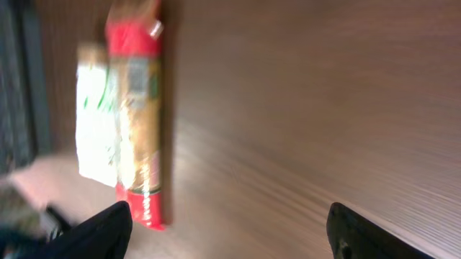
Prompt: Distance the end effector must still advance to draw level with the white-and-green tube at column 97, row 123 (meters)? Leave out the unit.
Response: 0.246

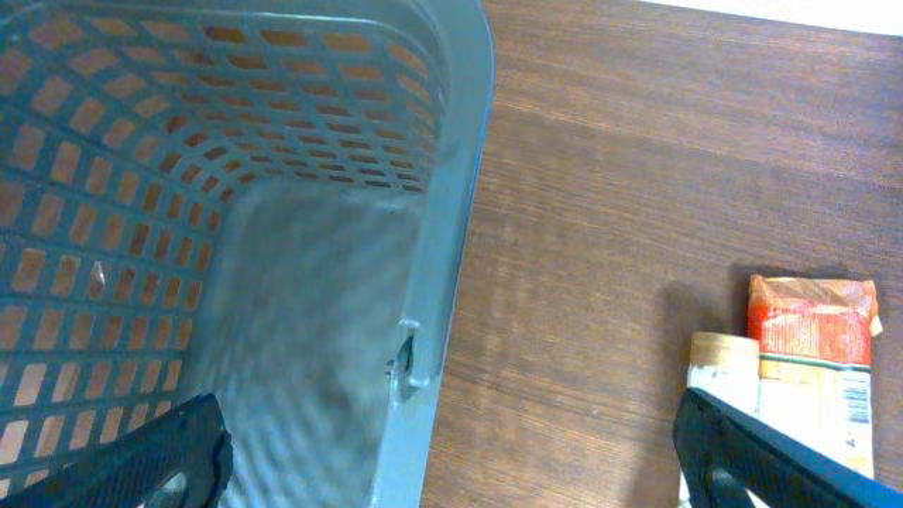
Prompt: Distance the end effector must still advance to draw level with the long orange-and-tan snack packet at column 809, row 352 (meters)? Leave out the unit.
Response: 0.216

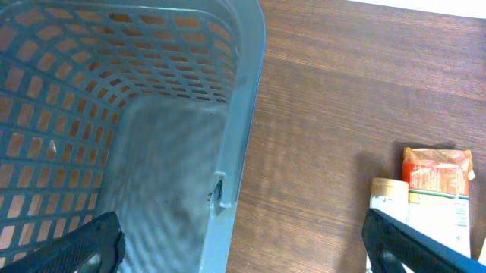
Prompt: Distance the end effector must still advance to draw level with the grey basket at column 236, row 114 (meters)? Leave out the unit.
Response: 0.070

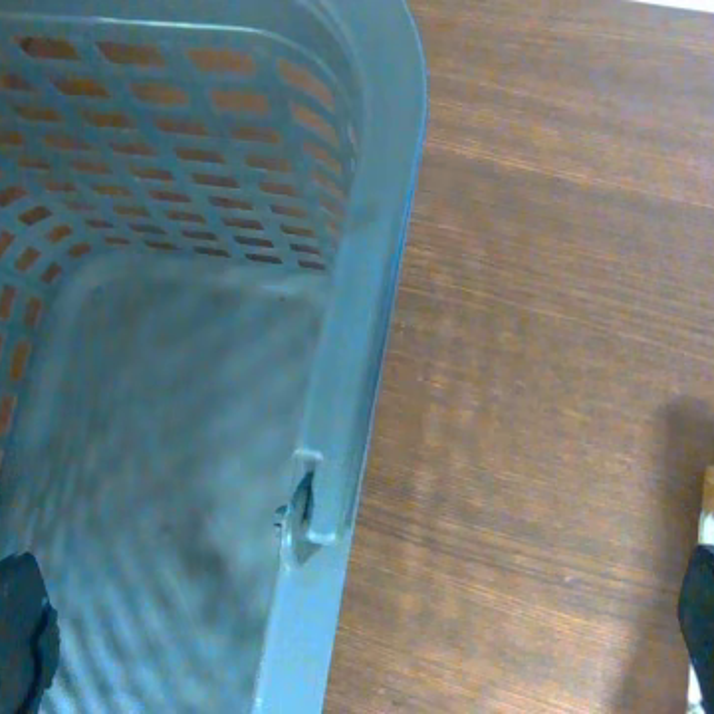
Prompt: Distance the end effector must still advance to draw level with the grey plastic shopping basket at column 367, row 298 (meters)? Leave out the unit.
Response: 0.069

